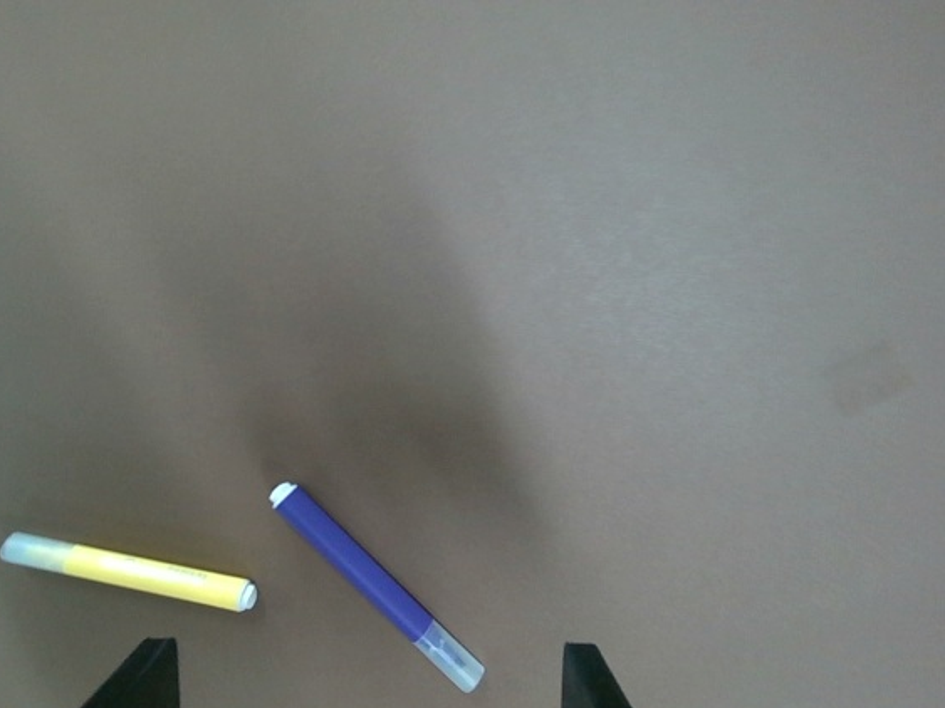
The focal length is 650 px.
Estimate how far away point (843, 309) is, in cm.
26.5
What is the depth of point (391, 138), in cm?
27.8
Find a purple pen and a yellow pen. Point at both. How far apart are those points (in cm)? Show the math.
Purple pen: at (291, 499), depth ≈ 30.7 cm
Yellow pen: at (36, 552), depth ≈ 33.1 cm
Gap across the image ≈ 14.0 cm
Depth gap = 33.1 - 30.7 = 2.4 cm
Distance = √(gap across the image² + depth gap²) = √(14.0² + 2.4²) = 14.2 cm
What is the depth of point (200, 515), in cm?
32.2
